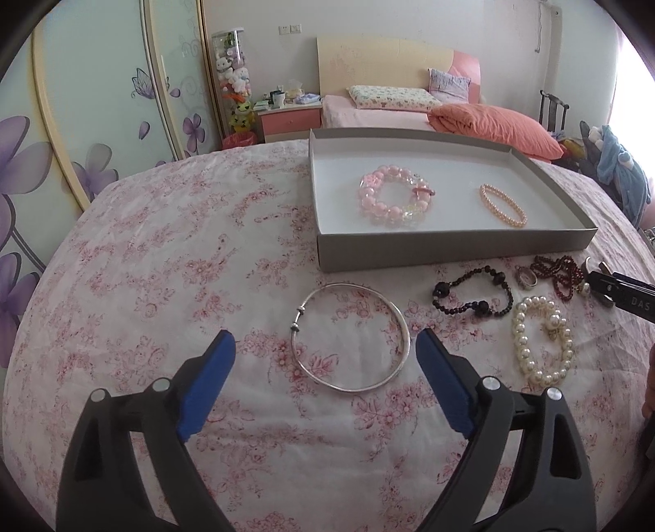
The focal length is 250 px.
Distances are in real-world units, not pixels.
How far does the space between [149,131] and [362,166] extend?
1.240m

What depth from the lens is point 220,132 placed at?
182.0cm

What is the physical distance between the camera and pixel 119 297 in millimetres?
163

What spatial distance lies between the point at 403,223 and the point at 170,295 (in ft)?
0.643

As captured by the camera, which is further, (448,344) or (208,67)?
(208,67)

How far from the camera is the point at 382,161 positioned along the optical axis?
28.1 cm

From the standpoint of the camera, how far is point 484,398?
6.0 cm

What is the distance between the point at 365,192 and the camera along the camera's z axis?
21.9 cm

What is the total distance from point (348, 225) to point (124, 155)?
1.119 metres

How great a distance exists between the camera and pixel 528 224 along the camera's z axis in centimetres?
20.6

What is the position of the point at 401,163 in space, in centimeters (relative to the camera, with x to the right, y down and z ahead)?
(9.1, -12.5, 27.8)

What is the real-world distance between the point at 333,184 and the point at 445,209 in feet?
0.374

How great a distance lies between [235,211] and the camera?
8.95 inches

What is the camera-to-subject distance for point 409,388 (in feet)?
0.392

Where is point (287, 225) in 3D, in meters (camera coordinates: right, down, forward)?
(-0.033, -0.036, 0.210)

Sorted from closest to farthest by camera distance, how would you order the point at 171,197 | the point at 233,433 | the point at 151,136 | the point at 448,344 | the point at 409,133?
the point at 233,433, the point at 448,344, the point at 171,197, the point at 409,133, the point at 151,136

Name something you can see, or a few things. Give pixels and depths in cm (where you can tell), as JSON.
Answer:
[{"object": "slim peach pearl bracelet", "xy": [502, 205]}, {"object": "thin silver bangle", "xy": [350, 338]}, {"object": "tray", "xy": [450, 250], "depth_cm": 16.3}, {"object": "red beads", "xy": [561, 274]}, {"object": "chunky pink bead bracelet", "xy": [395, 201]}]

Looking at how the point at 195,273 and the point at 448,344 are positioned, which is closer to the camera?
the point at 448,344
